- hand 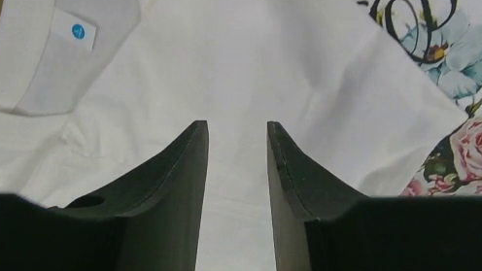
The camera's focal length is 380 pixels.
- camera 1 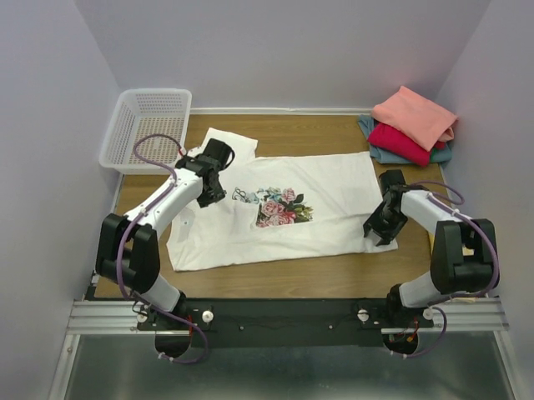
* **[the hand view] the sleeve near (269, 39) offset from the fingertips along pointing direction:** 3.2 inches
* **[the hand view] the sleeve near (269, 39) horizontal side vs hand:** right
